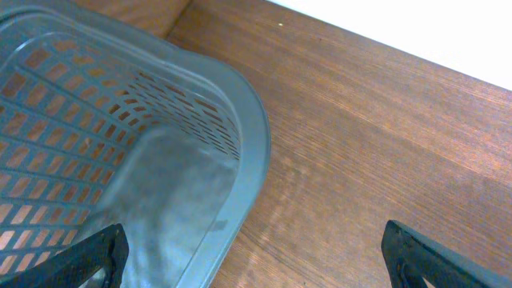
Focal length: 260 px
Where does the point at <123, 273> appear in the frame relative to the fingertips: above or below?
The point at <123, 273> appears below the fingertips in the frame.
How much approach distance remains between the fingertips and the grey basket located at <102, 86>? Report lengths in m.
Around 0.276 m forward.
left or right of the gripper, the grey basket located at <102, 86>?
Left.
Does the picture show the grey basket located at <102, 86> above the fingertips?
Yes.
